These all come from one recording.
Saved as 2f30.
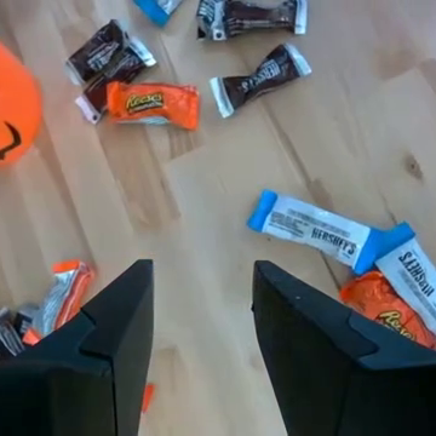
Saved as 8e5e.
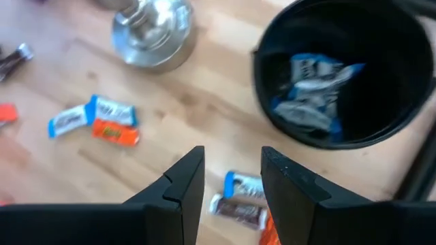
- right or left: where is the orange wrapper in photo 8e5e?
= left
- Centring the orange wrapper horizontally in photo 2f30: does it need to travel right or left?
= right
